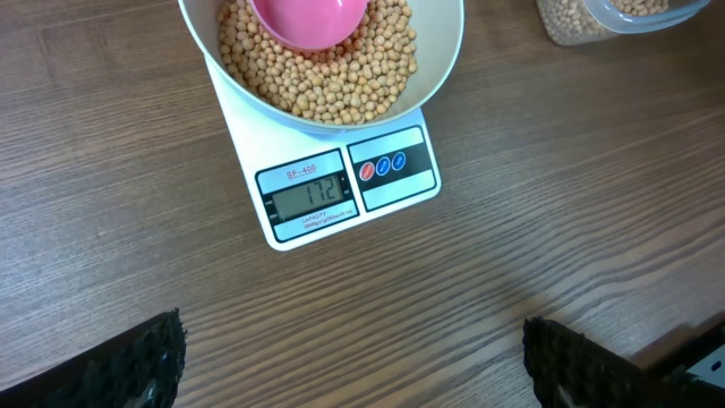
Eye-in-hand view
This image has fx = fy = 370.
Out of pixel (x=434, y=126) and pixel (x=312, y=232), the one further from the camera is pixel (x=434, y=126).
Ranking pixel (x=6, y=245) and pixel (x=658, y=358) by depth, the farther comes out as pixel (x=658, y=358).
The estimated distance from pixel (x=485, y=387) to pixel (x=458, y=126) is 24 cm.
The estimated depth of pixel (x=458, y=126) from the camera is 34 cm.
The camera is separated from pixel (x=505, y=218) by 35 cm.
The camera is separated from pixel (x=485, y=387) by 33 cm.
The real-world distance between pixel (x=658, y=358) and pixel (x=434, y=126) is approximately 35 cm.
